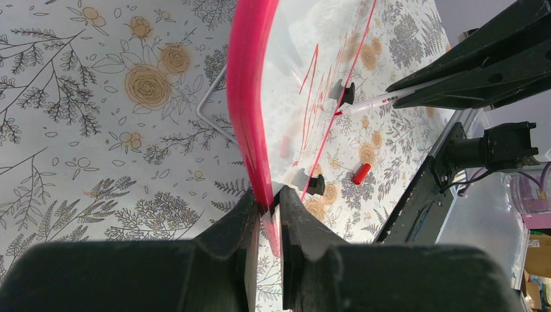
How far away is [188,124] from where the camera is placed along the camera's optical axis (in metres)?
0.272

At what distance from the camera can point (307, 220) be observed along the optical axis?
0.095 metres

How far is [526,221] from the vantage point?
90.9cm

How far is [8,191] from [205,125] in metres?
0.155

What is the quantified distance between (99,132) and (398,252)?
0.253m

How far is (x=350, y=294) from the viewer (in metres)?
0.031

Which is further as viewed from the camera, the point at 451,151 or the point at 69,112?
the point at 451,151

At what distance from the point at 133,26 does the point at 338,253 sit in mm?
288

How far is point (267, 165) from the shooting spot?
9.7 cm

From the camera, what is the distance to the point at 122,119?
0.238 meters

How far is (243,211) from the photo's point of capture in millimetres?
102

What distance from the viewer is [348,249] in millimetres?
33

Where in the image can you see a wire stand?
(199, 110)

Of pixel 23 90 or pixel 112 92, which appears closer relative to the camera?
pixel 23 90

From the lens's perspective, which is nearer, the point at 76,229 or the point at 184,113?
the point at 76,229

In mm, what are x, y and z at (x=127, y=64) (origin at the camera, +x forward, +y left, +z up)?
(245, 132, 83)

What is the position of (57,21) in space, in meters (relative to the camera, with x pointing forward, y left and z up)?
(0.218, 0.173, 0.108)

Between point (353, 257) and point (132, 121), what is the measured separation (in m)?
0.254
